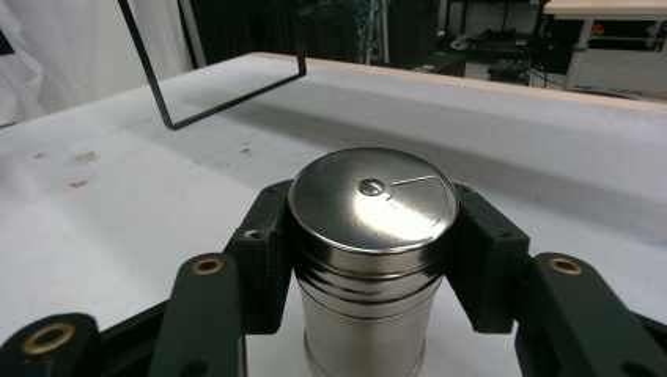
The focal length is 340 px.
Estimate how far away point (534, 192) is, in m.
0.225
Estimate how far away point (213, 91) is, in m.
0.453
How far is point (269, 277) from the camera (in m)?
0.074
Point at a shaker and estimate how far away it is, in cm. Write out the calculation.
Pixel: (367, 307)
Opposite edges: (293, 262), (445, 262)
Apparent size = 445 - 293 = 152 px
Physical size: about 3.8 cm
Depth = focal length * physical size / apparent size = 340 * 3.8 / 152 = 8.5 cm
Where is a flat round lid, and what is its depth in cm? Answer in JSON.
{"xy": [373, 206], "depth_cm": 8.2}
